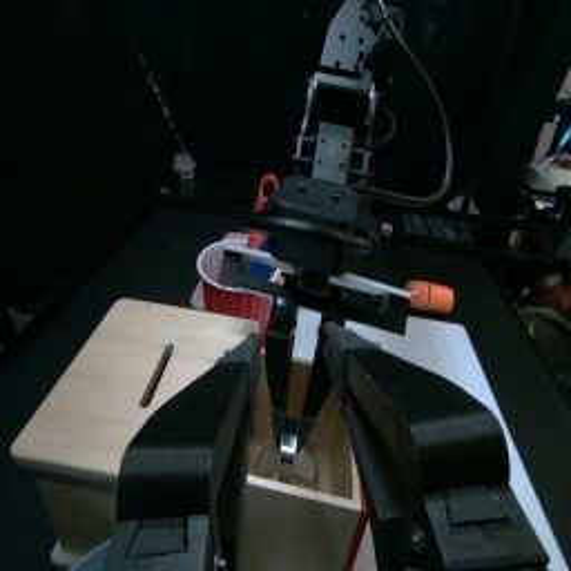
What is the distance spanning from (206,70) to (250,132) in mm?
141

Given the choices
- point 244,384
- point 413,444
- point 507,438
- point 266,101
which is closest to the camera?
point 413,444

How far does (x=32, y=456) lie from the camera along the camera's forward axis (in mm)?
218

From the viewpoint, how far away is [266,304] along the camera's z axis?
403 millimetres

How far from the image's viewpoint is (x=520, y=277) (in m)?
0.706

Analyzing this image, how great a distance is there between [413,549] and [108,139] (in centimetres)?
64.2

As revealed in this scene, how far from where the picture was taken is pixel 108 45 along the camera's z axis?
1.813 feet

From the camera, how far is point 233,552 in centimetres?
9.7

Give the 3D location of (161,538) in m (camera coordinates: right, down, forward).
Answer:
(-0.025, 0.037, 0.068)

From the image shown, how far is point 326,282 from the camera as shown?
0.781 feet

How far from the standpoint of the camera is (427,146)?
80.0 centimetres

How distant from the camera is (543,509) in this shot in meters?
0.350

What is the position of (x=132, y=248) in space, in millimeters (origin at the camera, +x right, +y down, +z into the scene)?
(-275, -55, 616)

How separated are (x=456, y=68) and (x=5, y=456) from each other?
0.900m

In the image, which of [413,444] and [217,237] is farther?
[217,237]

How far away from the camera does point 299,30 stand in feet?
2.428

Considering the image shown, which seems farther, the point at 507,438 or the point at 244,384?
the point at 507,438

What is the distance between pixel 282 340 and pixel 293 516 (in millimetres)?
91

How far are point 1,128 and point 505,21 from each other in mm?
870

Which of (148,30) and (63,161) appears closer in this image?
(63,161)

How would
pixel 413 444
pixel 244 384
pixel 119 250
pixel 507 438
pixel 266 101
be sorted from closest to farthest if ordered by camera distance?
pixel 413 444 → pixel 244 384 → pixel 507 438 → pixel 119 250 → pixel 266 101

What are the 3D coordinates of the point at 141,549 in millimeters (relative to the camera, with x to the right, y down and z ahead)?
(-28, 37, 66)

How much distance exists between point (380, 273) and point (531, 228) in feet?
1.490
